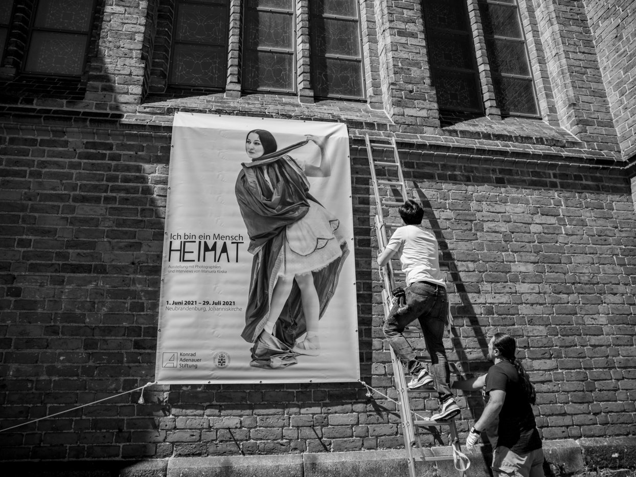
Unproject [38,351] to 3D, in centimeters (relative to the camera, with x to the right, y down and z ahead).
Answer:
(-241, 97, 460)

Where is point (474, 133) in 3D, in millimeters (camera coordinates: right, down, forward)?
(1786, -1204, 6146)

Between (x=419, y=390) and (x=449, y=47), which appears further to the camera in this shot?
(x=449, y=47)

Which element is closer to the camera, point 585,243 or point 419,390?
point 419,390

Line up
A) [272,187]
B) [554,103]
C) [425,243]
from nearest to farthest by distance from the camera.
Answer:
[425,243], [272,187], [554,103]

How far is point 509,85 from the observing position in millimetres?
7071

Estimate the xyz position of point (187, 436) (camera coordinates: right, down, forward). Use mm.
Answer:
(-1106, 1675, 4529)

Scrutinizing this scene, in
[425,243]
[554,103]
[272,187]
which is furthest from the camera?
[554,103]

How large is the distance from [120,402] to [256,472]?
1.30 metres

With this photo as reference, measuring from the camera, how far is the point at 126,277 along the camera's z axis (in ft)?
16.2

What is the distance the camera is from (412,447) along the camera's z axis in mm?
4379

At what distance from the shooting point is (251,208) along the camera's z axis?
207 inches

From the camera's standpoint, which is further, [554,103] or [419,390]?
[554,103]

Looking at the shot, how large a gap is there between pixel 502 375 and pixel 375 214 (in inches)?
90.2

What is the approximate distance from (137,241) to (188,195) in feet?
2.13

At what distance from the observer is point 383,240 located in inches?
200

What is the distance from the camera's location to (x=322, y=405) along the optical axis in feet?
15.8

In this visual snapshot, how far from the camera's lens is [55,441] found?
14.3ft

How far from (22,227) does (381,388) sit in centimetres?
364

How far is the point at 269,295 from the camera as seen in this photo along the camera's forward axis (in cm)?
502

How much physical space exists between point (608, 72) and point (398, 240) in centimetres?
427

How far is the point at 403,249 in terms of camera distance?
4.60 meters

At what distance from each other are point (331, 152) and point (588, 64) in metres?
3.79
